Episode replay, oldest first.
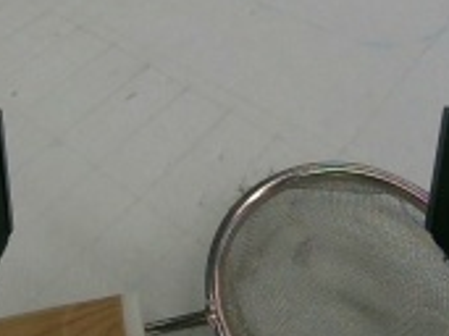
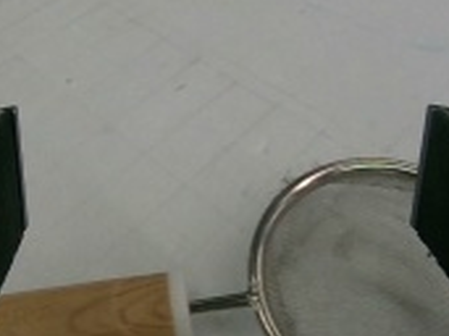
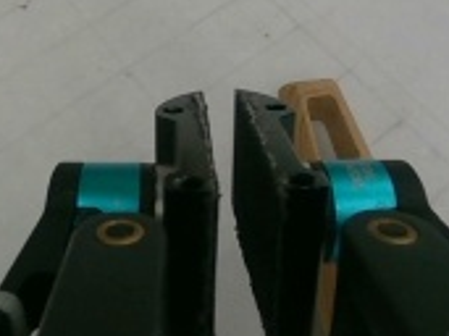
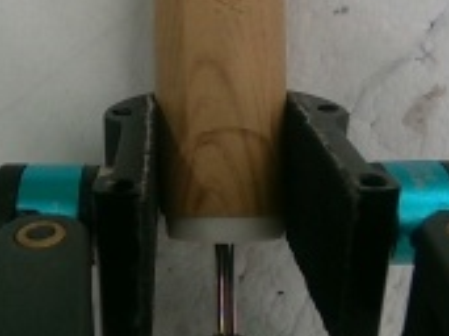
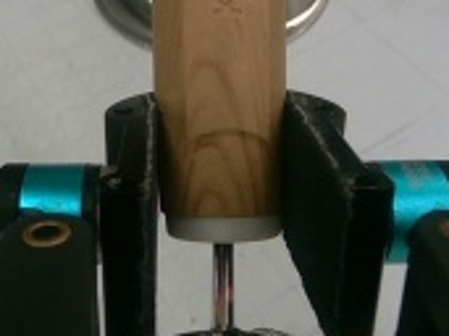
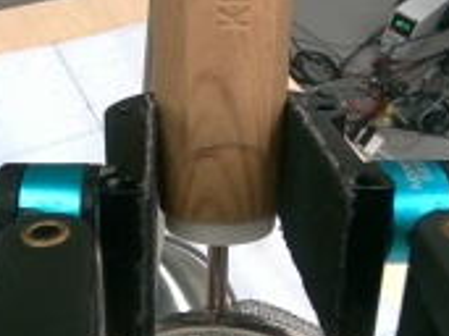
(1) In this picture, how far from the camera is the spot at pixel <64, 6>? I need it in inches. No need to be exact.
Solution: 25 inches or so.
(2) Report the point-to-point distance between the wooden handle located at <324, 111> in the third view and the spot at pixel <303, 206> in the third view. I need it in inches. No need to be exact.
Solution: Around 3 inches, point to point.
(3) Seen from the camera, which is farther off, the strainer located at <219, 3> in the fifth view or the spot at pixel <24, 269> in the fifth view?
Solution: The strainer located at <219, 3> in the fifth view sits farther back.
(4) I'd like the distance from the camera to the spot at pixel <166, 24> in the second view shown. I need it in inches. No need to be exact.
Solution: Approximately 9 inches.
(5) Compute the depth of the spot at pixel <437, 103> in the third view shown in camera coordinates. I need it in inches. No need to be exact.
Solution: Roughly 6 inches.
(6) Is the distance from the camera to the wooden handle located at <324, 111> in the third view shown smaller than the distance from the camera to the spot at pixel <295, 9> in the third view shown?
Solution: yes
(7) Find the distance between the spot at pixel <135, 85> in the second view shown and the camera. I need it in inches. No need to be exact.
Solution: Somewhere near 9 inches.
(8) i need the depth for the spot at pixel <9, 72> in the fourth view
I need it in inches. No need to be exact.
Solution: Roughly 4 inches.
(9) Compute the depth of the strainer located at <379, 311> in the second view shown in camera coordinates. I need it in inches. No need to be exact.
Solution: Roughly 6 inches from the viewpoint.
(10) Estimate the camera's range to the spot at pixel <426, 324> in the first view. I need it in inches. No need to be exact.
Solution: 6 inches.
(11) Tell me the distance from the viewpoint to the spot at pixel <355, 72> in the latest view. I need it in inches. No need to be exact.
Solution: 65 inches or so.
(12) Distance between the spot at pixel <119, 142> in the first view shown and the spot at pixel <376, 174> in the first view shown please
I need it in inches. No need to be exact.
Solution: Looks like 3 inches.
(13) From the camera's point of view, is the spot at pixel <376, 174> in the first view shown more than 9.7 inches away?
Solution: no
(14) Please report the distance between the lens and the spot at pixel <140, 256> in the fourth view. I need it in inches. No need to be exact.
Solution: 3 inches or so.
